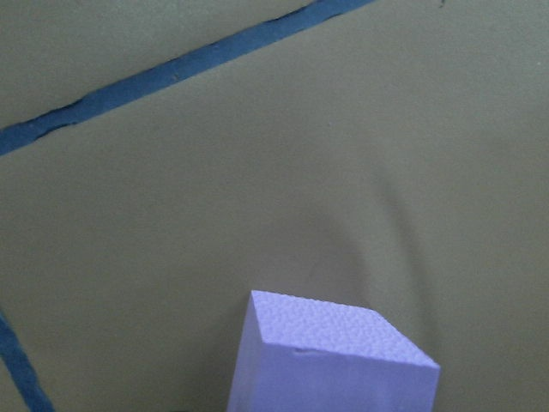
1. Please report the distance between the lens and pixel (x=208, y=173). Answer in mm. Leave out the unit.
180
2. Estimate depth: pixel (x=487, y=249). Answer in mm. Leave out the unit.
198
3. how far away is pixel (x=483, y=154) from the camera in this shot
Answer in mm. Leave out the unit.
195
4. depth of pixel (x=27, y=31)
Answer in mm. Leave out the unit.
169
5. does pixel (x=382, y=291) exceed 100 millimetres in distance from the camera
Yep
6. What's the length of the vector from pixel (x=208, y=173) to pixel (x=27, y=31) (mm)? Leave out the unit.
97
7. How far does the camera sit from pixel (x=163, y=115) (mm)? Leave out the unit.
177
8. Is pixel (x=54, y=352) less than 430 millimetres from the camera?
Yep
